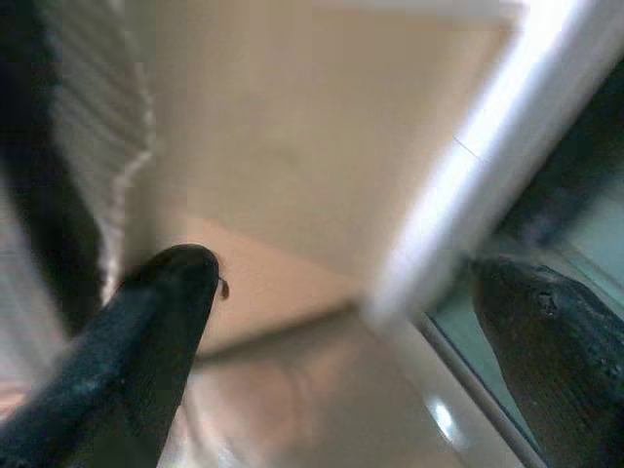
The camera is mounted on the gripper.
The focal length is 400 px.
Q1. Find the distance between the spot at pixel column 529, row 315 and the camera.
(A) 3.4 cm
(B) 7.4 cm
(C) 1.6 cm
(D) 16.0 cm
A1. (B) 7.4 cm

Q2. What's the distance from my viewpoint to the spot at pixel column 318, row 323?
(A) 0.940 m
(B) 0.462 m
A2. (A) 0.940 m

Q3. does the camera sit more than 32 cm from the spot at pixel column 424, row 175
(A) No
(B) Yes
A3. (B) Yes

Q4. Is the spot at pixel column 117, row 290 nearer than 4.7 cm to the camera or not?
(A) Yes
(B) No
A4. (B) No

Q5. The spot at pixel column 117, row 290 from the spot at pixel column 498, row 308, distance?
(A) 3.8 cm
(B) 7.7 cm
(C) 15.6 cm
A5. (B) 7.7 cm

